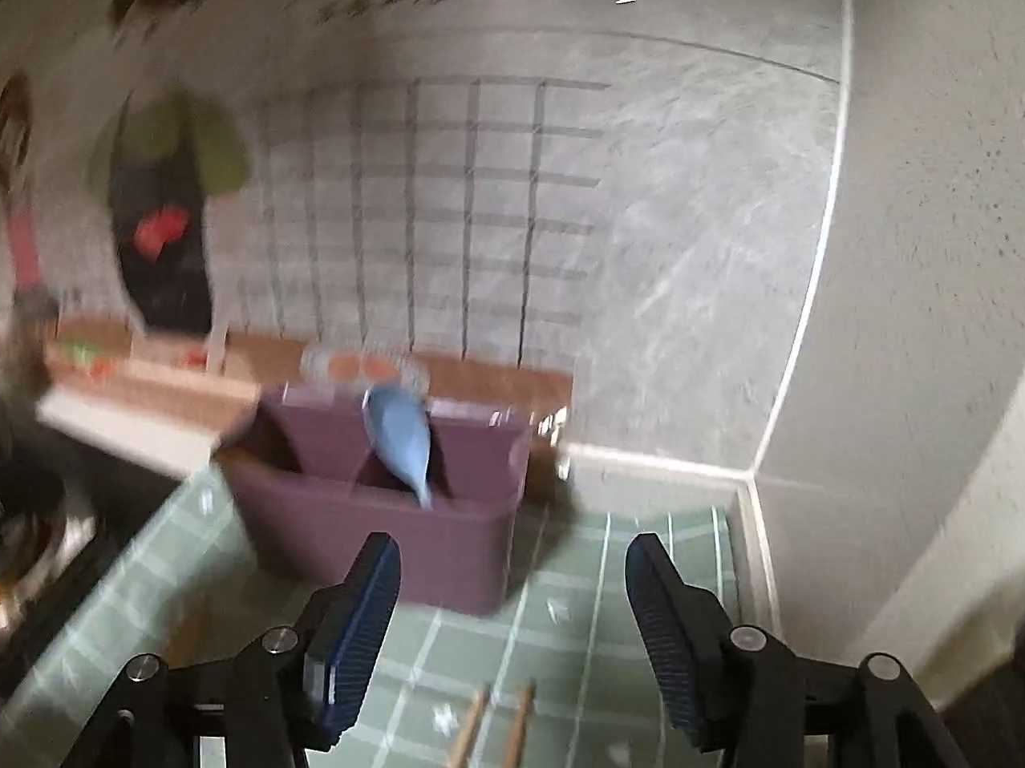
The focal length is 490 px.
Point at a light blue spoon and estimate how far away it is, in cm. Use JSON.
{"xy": [396, 425], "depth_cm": 30.0}
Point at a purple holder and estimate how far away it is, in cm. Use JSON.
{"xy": [298, 501], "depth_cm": 25.8}
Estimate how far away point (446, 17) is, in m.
0.229
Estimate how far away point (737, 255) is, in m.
0.273
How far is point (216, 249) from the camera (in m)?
0.351
